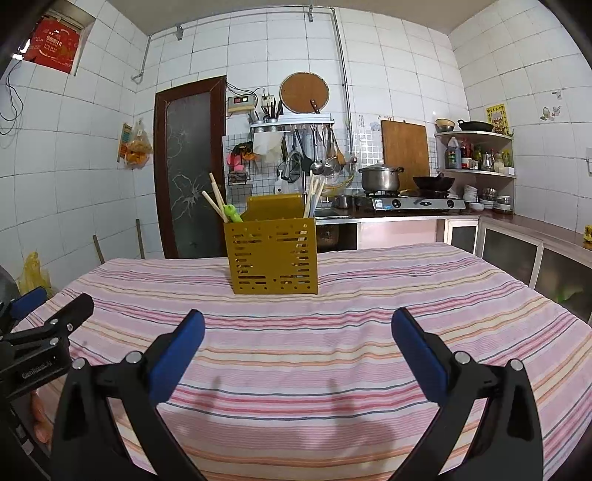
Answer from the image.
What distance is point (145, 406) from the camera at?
It's about 42 mm away.
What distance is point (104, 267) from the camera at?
It's about 496 mm away.
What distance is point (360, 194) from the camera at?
It's about 1526 mm away.
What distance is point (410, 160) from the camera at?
It's about 1594 mm away.
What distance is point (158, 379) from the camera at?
It's about 58 mm away.
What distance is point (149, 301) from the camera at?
It's about 348 mm away.
